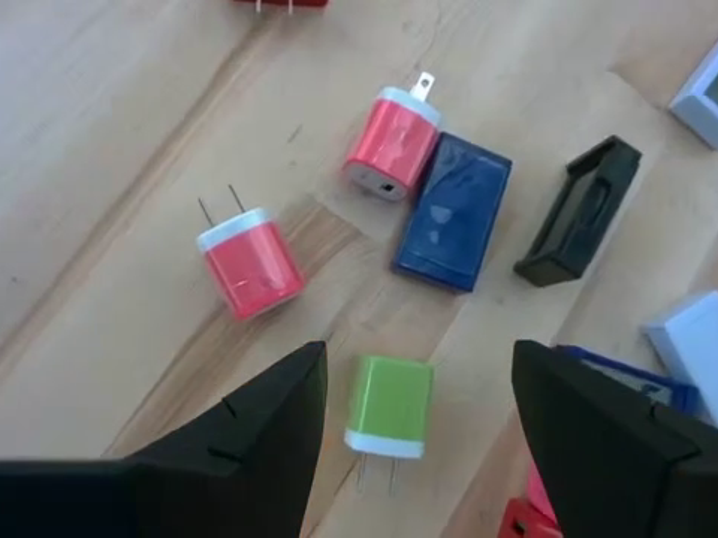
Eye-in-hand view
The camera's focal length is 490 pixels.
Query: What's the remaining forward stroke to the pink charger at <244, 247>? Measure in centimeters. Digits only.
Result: 6.7
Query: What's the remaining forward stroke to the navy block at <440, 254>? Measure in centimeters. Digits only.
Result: 8.8
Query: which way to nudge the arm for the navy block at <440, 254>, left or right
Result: right
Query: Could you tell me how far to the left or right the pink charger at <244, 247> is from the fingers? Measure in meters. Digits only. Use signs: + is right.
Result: -0.058
